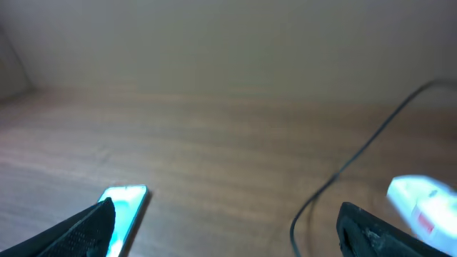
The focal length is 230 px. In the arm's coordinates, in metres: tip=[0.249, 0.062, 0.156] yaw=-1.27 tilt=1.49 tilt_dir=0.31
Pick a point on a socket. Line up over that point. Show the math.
Socket: at (423, 207)
Where the gripper would land: below the picture
Offset right in the picture ≈ 0.189 m
Offset up in the picture ≈ 0.096 m
Picture right, in the arm's axes = (cos(yaw), sin(yaw)) = (cos(-1.27), sin(-1.27)) = (0.296, -0.955)
Picture up, in the arm's axes = (-sin(yaw), cos(yaw)) = (0.955, 0.296)
Move = offset right * picture right + offset up * picture up = 0.189 * (0.296, -0.955) + 0.096 * (0.955, 0.296) = (0.148, -0.152) m
New position = tip + move = (0.249, 0.062) + (0.148, -0.152) = (0.397, -0.090) m
Length of the move = sqrt(0.148^2 + (-0.152)^2) = 0.212 m
Lined up to begin with (within 0.02 m)? 0.212 >= 0.02, so no
